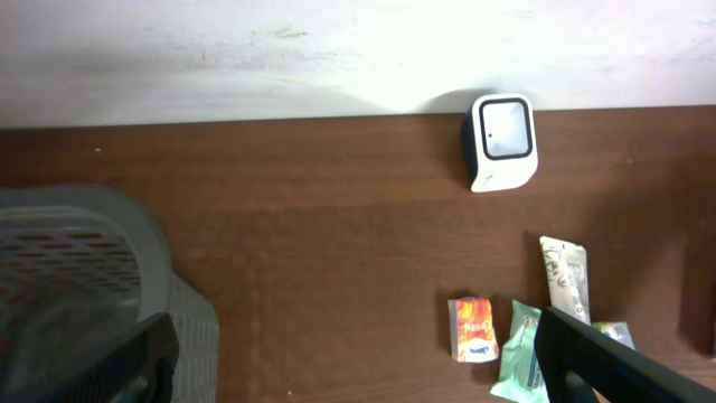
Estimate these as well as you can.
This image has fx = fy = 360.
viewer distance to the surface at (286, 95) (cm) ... 53.6
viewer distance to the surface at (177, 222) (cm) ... 52.2
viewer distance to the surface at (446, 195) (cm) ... 55.7
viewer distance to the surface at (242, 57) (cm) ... 45.7
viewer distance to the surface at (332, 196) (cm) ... 54.8
